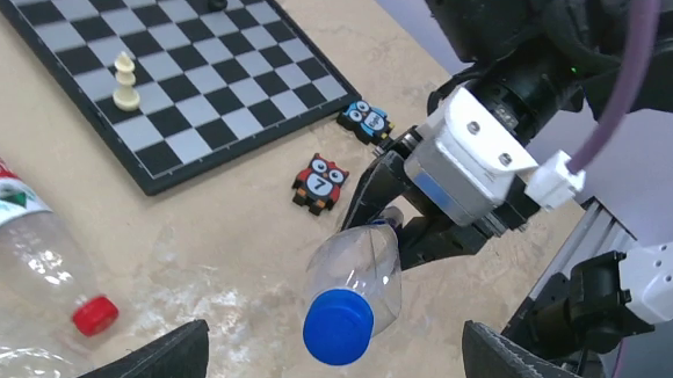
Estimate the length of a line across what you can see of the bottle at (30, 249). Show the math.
True span ≈ 6.1 cm
Edge pixels: (3, 276), (61, 219)
Apparent span = √((61 − 3)² + (276 − 219)²) = 81 px
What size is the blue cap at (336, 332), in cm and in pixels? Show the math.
True span ≈ 3.4 cm
Edge pixels: (329, 363), (347, 290)
Apparent span = √((347 − 329)² + (363 − 290)²) = 75 px
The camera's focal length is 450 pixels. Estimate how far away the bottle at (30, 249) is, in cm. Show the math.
Depth = focal length × true span / apparent span = 450 × 6.1 / 81 = 33.9 cm
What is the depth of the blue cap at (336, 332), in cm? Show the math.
Depth = focal length × true span / apparent span = 450 × 3.4 / 75 = 20.4 cm
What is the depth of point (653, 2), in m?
0.14
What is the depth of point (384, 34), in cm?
72.9
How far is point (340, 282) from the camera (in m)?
0.22
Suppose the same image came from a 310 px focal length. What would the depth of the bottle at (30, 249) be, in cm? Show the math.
Depth = focal length × true span / apparent span = 310 × 6.1 / 81 = 23.3 cm
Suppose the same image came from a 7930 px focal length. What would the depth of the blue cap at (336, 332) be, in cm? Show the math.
Depth = focal length × true span / apparent span = 7930 × 3.4 / 75 = 359.5 cm
